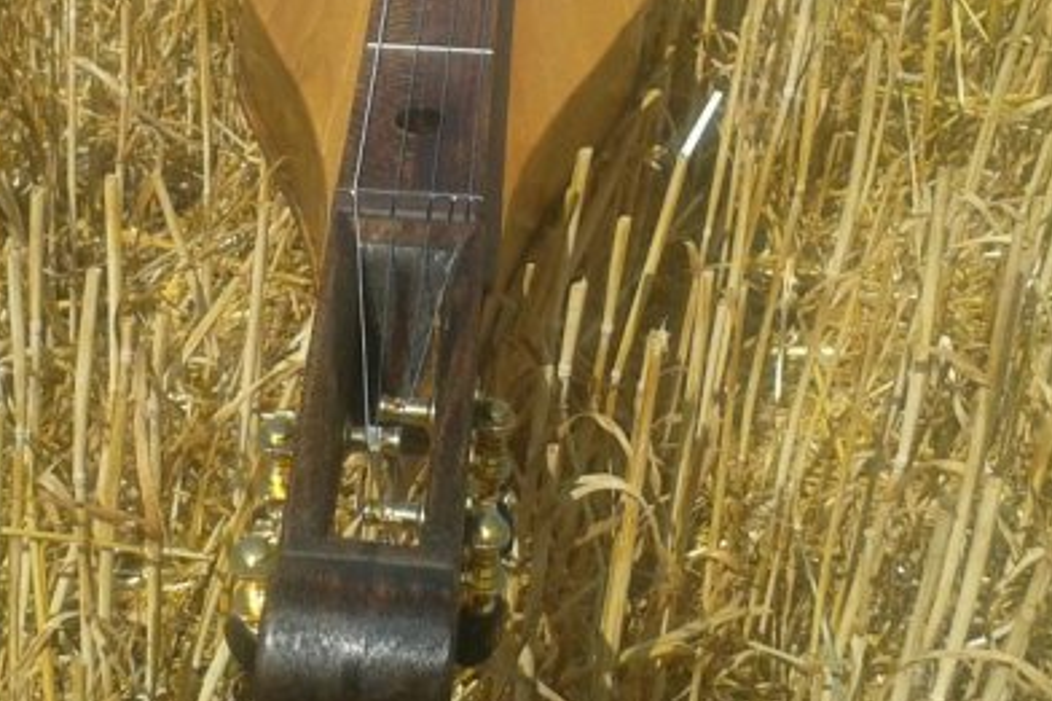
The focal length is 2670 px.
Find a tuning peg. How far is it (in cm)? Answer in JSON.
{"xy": [248, 594], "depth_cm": 63.3}
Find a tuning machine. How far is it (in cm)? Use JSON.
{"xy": [487, 533], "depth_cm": 63.1}
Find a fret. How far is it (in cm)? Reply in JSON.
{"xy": [428, 49], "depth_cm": 78.3}
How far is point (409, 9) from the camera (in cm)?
80.0
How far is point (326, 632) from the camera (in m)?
0.600
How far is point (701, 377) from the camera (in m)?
0.781
